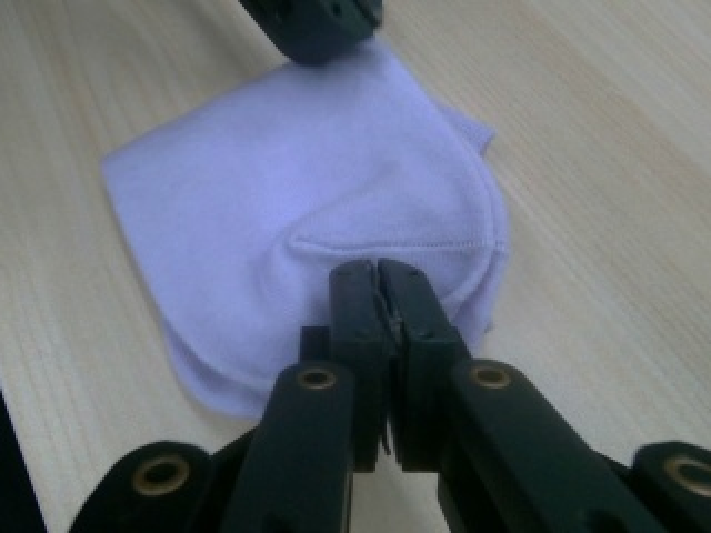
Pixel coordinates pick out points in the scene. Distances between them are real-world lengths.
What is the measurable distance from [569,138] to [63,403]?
0.155 meters

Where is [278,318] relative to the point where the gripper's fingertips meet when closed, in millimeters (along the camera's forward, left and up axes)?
(-15, 18, -4)

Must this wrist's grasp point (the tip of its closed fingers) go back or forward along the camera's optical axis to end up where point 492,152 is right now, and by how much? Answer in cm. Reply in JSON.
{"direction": "forward", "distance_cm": 2.8}

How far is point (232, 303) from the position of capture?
0.100m

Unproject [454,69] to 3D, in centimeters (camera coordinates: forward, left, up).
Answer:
(15.1, -3.0, 6.1)

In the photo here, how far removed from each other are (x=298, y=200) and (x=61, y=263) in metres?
0.076

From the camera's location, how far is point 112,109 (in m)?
0.148

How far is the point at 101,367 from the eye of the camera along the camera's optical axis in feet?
0.398

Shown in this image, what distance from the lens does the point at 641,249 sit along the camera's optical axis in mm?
130

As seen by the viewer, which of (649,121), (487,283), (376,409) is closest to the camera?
(376,409)

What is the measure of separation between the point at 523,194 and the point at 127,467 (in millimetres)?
118

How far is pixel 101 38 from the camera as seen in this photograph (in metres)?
0.159

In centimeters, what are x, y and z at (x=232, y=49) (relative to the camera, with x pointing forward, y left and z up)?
(15.6, 4.1, 7.1)

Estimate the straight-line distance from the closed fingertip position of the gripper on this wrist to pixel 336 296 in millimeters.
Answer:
32

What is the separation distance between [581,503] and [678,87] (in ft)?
0.481

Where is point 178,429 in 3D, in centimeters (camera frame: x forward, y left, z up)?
(11.6, 4.3, -4.0)

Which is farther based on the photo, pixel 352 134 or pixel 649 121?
pixel 649 121

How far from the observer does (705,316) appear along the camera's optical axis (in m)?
0.124

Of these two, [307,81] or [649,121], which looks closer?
[307,81]

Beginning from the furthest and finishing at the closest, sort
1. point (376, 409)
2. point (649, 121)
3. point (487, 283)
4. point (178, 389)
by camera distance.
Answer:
1. point (649, 121)
2. point (178, 389)
3. point (487, 283)
4. point (376, 409)

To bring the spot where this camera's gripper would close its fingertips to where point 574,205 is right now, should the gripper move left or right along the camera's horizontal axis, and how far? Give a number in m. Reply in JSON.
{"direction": "right", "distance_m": 0.057}

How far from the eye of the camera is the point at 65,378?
0.395 ft

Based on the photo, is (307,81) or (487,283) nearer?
(487,283)

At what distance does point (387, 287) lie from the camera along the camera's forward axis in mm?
83

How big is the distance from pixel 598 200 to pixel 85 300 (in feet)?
0.469

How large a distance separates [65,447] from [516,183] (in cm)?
13.7

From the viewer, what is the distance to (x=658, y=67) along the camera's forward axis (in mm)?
150
